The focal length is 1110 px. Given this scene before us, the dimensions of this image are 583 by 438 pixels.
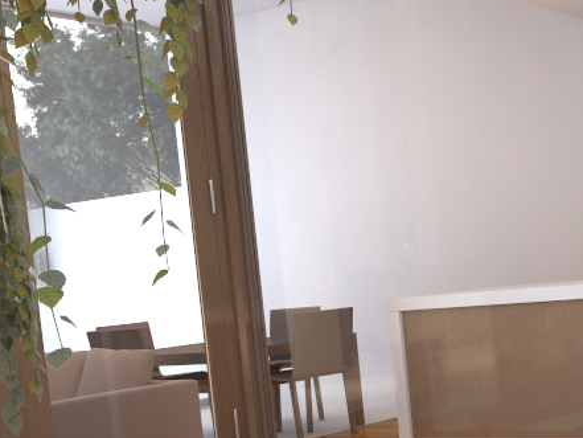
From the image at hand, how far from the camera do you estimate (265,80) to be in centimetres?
516

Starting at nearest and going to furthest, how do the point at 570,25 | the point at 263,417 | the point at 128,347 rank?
the point at 570,25, the point at 128,347, the point at 263,417

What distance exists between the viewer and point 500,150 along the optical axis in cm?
428

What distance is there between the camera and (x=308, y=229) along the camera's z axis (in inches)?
197

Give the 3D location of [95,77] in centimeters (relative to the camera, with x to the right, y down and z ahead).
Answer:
(-72, -53, 494)

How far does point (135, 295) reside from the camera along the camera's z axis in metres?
4.94

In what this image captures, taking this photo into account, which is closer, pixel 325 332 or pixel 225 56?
pixel 325 332

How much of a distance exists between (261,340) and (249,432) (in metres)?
0.41

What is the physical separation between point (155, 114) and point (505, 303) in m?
1.71

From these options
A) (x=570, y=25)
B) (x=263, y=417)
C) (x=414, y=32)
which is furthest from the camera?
(x=263, y=417)

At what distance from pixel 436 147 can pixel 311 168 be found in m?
0.67

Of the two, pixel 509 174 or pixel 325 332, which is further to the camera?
pixel 325 332

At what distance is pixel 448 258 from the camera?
447 centimetres

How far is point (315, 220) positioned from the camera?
4.98m

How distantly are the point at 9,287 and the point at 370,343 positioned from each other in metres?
3.00

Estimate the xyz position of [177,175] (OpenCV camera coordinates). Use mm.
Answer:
(-452, -171, 5145)

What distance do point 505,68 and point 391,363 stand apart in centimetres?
129

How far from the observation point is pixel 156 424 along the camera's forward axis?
494 cm

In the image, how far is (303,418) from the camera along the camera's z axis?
5.07 metres

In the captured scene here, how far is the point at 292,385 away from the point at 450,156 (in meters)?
1.31

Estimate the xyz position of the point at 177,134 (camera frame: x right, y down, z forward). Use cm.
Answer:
(-45, -34, 517)

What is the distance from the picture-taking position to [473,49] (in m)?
4.36

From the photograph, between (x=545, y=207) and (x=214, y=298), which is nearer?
(x=545, y=207)
